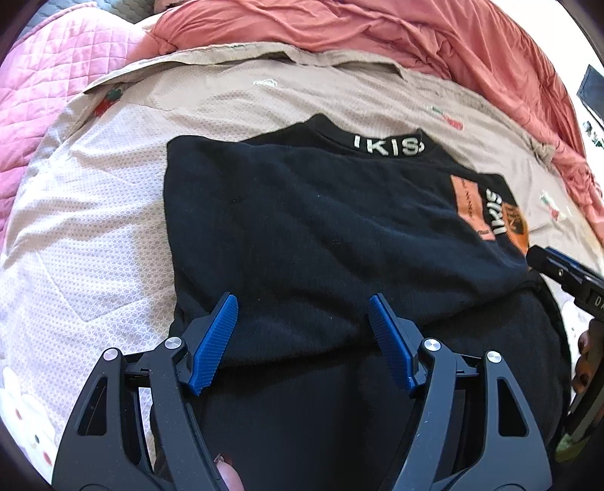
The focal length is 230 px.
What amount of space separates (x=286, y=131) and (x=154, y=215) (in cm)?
13.5

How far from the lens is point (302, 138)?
195 mm

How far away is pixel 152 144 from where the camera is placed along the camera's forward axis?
0.186 meters

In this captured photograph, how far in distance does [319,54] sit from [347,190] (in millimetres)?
371

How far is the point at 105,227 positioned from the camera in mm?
140

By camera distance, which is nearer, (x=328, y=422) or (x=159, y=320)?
(x=328, y=422)

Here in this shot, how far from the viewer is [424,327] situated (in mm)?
121

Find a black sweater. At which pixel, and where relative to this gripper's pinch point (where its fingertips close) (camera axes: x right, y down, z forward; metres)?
(302, 227), offset (0.001, -0.043, 0.002)

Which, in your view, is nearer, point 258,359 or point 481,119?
point 258,359

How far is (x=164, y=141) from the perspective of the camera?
190 millimetres

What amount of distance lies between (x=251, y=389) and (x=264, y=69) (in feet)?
1.325

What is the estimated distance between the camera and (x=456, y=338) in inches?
4.75

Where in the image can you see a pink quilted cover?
(49, 87)

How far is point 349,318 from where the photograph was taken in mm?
113

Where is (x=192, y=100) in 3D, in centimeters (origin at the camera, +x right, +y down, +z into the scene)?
(-14.1, -18.2, 23.7)

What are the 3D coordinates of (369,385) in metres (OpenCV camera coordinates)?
(0.036, 0.076, 0.103)

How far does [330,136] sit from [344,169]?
61 mm

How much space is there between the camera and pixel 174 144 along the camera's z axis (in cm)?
15.0

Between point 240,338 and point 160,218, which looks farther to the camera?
point 160,218
